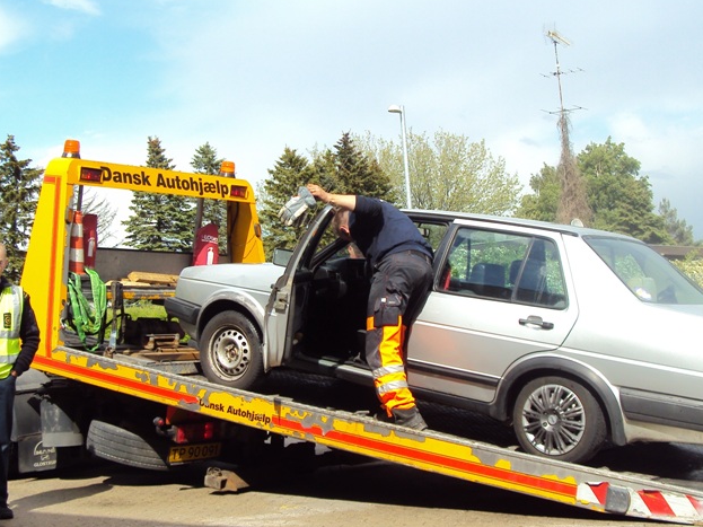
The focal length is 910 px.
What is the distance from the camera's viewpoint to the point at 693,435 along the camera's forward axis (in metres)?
5.13

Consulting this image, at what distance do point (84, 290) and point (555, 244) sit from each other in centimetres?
408

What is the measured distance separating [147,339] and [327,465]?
2.02m

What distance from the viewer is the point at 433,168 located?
3980cm

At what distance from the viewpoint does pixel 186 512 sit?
22.0 ft

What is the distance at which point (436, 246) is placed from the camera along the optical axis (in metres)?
6.50

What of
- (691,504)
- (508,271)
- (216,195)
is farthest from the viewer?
(216,195)

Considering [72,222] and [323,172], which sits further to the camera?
[323,172]

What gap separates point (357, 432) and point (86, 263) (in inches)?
135

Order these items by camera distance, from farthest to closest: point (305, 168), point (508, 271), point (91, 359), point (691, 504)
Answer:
point (305, 168)
point (91, 359)
point (508, 271)
point (691, 504)

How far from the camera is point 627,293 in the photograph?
5.49 m

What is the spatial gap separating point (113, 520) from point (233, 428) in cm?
132

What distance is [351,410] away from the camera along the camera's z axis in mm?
7063

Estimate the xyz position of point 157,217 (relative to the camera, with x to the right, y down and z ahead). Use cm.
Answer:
(-527, -126, 2482)

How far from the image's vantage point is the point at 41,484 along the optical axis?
8.20m

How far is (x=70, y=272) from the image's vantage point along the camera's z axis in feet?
25.1

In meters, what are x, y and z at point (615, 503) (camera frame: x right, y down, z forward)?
(1.52, 1.38, 5.19)

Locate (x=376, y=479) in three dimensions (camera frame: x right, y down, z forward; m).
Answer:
(0.22, 1.94, 8.15)

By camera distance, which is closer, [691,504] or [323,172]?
[691,504]

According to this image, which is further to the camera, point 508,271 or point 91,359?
point 91,359

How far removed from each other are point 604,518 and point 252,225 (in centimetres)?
495

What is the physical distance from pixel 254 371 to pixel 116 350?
1.69 m

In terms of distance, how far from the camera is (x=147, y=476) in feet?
28.1
